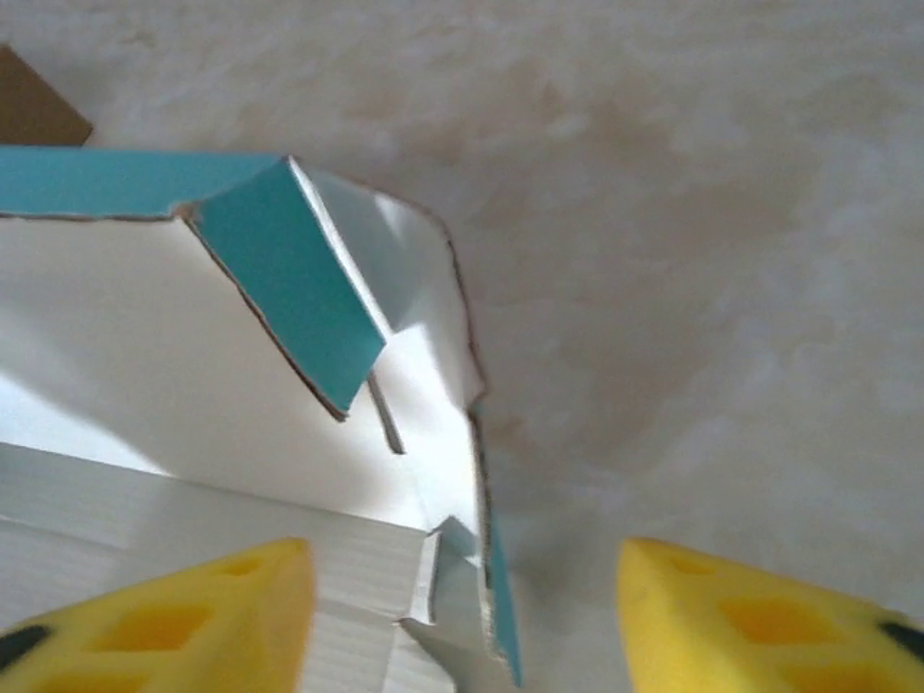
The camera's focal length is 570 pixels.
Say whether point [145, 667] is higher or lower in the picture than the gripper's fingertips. Lower
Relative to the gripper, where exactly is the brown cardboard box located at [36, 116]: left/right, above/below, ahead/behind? 0.20 meters left, 0.06 meters up, 0.22 meters forward
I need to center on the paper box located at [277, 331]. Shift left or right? Left
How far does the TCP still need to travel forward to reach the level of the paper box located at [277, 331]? Around 0.02 meters
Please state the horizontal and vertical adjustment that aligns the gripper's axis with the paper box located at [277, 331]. 0.03 meters left, 0.03 meters up
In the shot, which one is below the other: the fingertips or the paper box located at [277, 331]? The fingertips
